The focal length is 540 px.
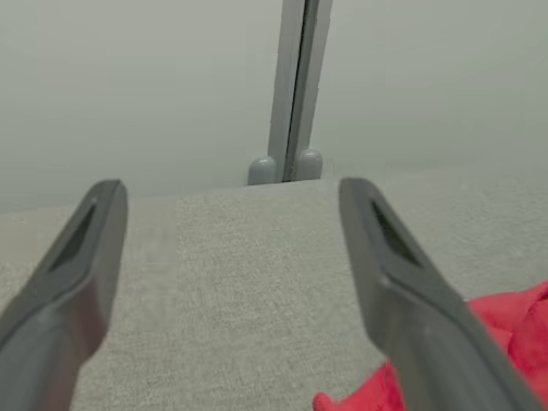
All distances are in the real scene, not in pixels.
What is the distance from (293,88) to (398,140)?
19.5 cm

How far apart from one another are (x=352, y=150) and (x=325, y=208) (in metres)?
0.392

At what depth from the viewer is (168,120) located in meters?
0.628

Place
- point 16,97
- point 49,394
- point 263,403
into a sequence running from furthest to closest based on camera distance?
point 16,97, point 263,403, point 49,394

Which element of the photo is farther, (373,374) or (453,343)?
(373,374)

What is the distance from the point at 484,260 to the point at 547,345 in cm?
12.7

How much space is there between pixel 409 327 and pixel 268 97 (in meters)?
0.605

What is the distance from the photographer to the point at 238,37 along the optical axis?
0.602 meters

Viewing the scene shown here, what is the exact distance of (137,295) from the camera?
29.7cm

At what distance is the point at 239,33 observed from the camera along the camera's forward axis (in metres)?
0.600

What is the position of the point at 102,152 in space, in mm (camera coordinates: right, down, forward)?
(-200, -60, 620)

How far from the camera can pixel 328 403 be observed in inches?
8.70

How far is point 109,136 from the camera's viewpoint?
612 mm

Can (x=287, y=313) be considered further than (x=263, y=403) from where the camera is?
Yes

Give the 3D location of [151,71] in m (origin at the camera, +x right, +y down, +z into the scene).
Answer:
(-0.138, -0.149, 0.587)

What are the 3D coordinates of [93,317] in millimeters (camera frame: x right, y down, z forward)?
(-27, 17, 83)

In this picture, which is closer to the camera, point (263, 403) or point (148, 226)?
point (263, 403)

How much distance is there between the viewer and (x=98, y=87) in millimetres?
574

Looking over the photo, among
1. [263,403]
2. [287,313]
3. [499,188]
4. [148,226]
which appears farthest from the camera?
[499,188]

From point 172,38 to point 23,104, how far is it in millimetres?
176

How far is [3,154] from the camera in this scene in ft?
1.896

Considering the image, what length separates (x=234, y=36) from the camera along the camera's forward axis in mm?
601

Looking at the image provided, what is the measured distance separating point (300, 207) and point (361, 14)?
1.186 feet
